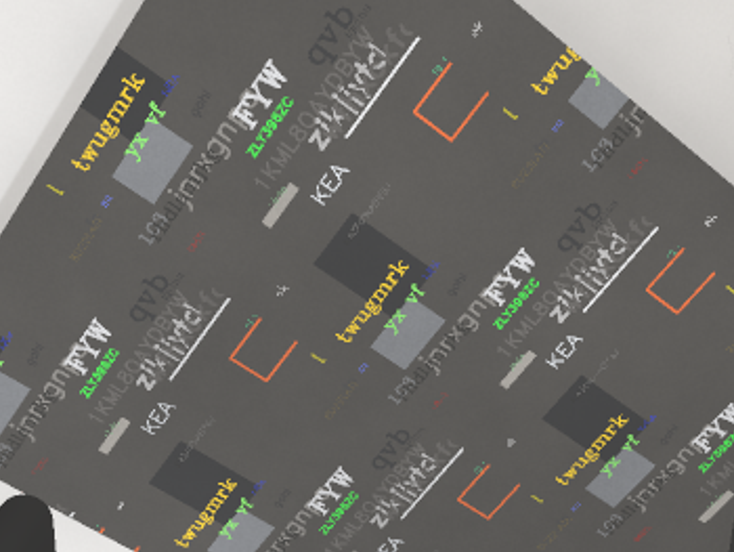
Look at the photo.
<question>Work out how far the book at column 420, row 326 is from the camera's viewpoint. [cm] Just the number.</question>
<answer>19.6</answer>
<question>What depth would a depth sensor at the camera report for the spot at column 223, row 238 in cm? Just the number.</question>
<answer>18.5</answer>
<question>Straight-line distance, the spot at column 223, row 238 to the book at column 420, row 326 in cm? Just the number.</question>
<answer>4.8</answer>
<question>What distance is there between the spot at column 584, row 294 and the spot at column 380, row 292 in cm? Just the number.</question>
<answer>4.6</answer>
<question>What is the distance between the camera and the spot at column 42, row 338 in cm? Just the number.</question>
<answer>18.8</answer>
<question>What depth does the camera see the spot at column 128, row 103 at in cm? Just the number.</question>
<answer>17.4</answer>
